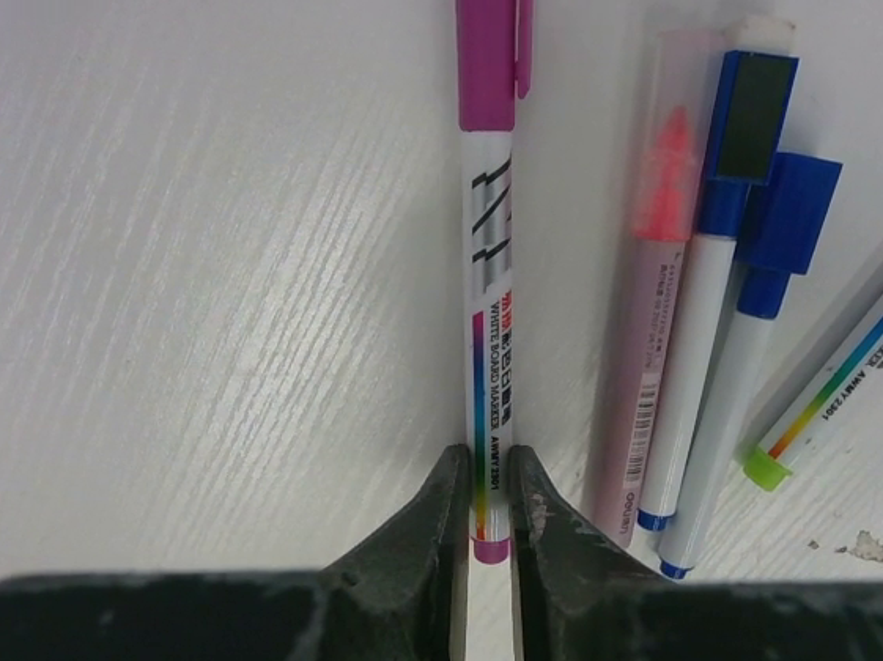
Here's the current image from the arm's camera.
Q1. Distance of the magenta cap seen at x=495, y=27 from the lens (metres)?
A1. 0.104

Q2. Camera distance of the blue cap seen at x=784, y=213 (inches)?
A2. 4.9

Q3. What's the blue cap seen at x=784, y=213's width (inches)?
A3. 0.6

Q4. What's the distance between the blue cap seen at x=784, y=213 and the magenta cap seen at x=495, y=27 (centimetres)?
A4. 6.8

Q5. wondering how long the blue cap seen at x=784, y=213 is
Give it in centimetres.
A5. 3.3

